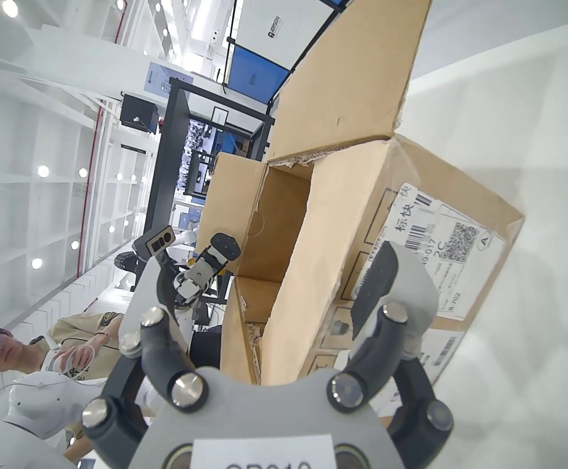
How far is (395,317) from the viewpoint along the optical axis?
0.225 ft

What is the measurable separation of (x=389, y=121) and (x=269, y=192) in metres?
0.298

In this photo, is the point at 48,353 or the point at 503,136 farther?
the point at 48,353

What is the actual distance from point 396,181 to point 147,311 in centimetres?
13.4

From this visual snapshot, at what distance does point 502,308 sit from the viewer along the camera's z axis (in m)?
0.166

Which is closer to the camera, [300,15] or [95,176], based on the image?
[300,15]

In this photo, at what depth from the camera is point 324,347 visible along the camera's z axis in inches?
5.67

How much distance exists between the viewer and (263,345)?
0.809 ft

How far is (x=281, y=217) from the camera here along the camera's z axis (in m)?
0.417

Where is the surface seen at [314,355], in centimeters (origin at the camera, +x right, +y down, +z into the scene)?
(2.6, 8.4, 14.5)

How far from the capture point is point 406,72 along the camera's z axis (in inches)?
4.05

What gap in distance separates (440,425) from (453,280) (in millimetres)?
127

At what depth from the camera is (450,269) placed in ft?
0.491

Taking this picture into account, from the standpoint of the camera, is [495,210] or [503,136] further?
[503,136]

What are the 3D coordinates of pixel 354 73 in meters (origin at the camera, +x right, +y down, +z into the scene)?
(0.056, -0.115, 0.148)

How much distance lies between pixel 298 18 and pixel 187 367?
332.0 cm

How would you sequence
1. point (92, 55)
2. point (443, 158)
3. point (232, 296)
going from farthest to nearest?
1. point (92, 55)
2. point (232, 296)
3. point (443, 158)

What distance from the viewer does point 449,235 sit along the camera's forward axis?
0.138 meters

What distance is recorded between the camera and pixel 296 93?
0.889 ft

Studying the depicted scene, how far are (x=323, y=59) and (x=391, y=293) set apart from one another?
0.231 metres

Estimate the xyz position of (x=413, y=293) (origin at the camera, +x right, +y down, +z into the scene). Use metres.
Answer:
(0.049, 0.022, 0.075)

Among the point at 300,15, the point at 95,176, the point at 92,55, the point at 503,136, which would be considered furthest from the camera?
the point at 95,176

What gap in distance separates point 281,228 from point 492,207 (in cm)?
31.7
